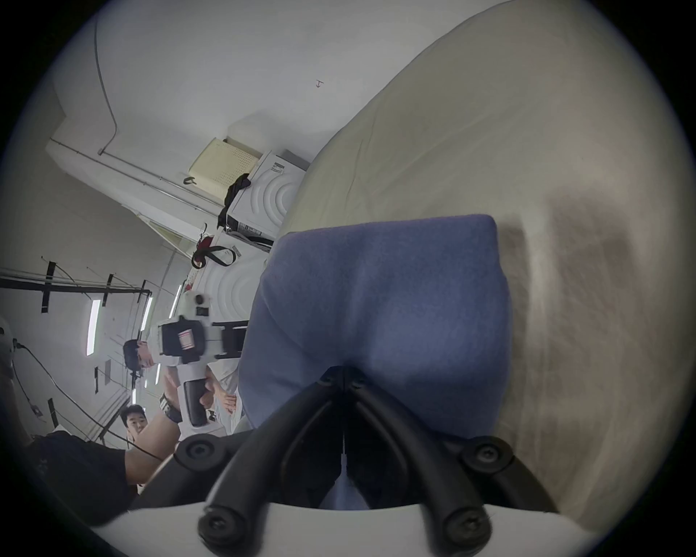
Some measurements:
1. does the camera sit more than 0.05 meters from point <493, 166>
Options: Yes | No
Yes
2. Tell me which of point <338, 142> and point <415, 102> sits nearer to the lens.
Options: point <415, 102> | point <338, 142>
point <415, 102>
3. Estimate the distance from the camera to point <314, 118>.
Options: 0.980 meters | 2.125 meters | 1.443 meters
0.980 meters
4. Can you tell how far point <254, 115> is from the camera?
Options: 0.489 meters | 1.000 meters | 0.239 meters
1.000 meters
5. point <330, 114> further than 0.44 meters from cam
Options: No | Yes
Yes
6. what is distance of point <396, 250> to the camera
Options: 0.044 meters | 0.094 meters
0.094 meters
